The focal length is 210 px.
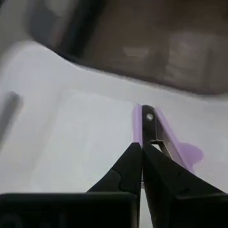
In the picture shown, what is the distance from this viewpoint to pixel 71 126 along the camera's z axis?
0.215 metres

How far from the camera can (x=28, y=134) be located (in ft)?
0.648

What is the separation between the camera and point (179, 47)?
0.209 m

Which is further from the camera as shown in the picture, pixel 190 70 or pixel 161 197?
pixel 190 70

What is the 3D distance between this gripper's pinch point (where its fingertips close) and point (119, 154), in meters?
0.090

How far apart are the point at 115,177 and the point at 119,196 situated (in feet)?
0.109

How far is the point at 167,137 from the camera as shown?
0.412ft

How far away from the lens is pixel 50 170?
21.1cm

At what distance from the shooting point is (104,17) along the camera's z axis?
241mm

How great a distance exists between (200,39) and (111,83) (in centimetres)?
10.8

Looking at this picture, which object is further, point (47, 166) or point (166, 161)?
point (47, 166)

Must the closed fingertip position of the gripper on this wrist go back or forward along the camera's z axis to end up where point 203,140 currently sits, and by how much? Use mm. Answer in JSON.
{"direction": "forward", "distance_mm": 69}

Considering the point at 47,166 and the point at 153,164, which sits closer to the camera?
the point at 153,164

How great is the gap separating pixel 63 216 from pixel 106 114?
0.173 m

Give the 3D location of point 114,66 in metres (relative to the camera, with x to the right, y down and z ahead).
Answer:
(0.001, -0.051, 0.223)

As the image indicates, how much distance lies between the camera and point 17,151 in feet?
0.628

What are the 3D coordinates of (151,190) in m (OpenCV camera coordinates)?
(0.015, 0.031, 0.083)

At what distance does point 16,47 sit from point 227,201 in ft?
0.552

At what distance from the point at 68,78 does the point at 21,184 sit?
11.3 centimetres

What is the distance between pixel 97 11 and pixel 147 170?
0.712 ft

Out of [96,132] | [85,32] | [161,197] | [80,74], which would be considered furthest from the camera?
[85,32]

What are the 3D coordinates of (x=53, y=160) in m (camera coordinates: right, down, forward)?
(-0.062, 0.048, 0.212)

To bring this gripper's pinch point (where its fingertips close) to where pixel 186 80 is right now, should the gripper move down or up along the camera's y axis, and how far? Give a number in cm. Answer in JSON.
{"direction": "up", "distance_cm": 5.3}

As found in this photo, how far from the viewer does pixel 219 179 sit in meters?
0.171

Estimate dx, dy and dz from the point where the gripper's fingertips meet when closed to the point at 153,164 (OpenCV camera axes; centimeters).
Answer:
(0.0, 0.0, -2.9)

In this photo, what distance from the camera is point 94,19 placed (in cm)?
24.3

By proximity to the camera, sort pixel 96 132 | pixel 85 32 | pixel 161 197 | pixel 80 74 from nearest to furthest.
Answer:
pixel 161 197
pixel 80 74
pixel 96 132
pixel 85 32
